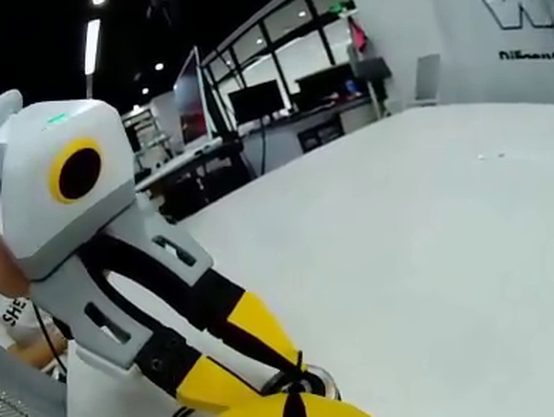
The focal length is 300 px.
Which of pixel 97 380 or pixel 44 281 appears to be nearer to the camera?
pixel 44 281

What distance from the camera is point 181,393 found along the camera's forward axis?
101mm

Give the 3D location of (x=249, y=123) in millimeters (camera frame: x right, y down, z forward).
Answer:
(-246, -751, 2565)

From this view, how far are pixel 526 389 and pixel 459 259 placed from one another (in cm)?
12.2

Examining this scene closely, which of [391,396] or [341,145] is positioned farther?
[341,145]

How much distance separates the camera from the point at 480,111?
0.697 m

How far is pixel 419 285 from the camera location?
19.2 cm

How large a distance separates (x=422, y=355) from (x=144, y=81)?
4.955m

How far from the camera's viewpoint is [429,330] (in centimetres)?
15.2

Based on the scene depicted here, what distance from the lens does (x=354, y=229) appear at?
0.302 m

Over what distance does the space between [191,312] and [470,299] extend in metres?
0.171

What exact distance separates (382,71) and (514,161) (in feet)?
7.109

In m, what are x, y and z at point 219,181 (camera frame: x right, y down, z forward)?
(-0.513, -0.245, 2.651)

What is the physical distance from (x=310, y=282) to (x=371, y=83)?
2.347 meters

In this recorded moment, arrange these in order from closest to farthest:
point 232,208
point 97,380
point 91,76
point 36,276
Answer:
point 36,276
point 97,380
point 232,208
point 91,76

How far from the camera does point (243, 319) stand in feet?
0.441

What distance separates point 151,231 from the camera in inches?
5.93

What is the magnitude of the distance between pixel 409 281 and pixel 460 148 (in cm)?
35.8

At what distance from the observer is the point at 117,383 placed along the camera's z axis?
19.7 cm

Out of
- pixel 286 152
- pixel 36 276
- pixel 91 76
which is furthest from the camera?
pixel 91 76

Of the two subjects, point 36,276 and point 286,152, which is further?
point 286,152

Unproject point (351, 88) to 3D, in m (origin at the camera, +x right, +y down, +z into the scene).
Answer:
(0.619, -1.038, 2.386)

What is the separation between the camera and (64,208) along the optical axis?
0.100 metres
